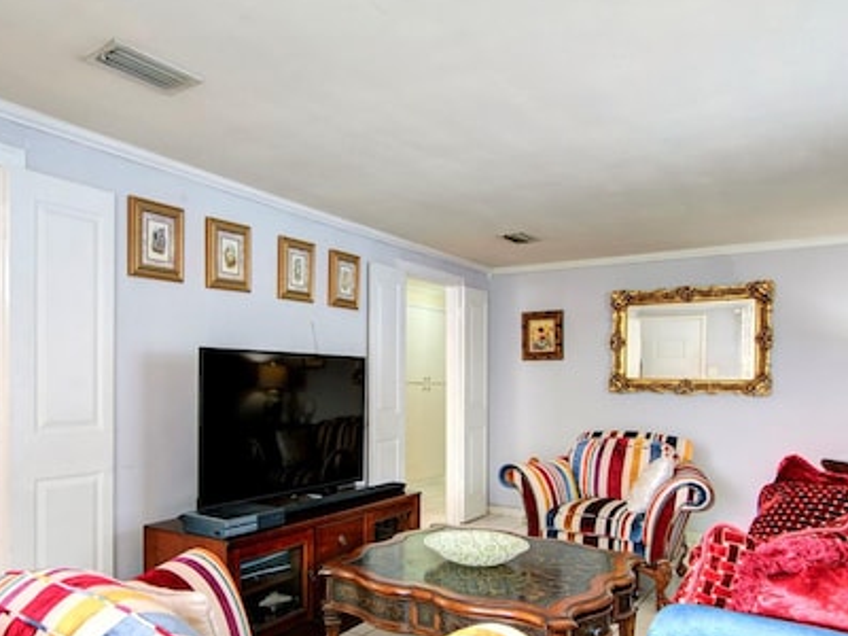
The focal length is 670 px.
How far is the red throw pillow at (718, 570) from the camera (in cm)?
163.7
